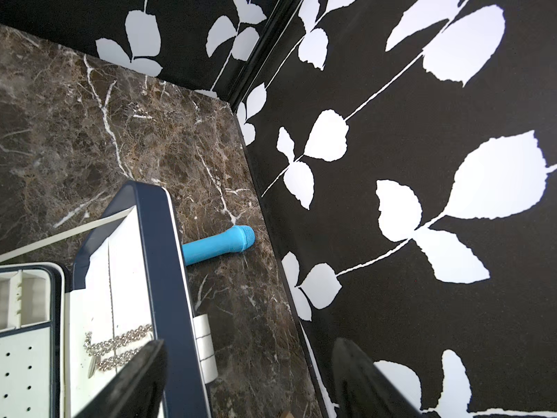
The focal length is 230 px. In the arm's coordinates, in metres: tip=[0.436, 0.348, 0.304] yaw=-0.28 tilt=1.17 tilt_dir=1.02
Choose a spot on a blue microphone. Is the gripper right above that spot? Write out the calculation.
Blue microphone: pixel (234, 240)
Spot straight below the gripper: (188, 363)
Offset right in the picture ≈ 0.117 m
Offset up in the picture ≈ 0.198 m
Picture right, in the arm's axes = (cos(yaw), sin(yaw)) = (cos(-0.28), sin(-0.28)) = (0.961, -0.276)
Picture up, in the arm's axes = (-sin(yaw), cos(yaw)) = (0.276, 0.961)
Move = offset right * picture right + offset up * picture up = 0.117 * (0.961, -0.276) + 0.198 * (0.276, 0.961) = (0.167, 0.158) m
Target = tip + move = (0.436, 0.348) + (0.167, 0.158) = (0.603, 0.506) m
Distance to move = sqrt(0.167^2 + 0.158^2) = 0.230 m
Lined up (within 0.02 m)? 0.230 >= 0.02, so no
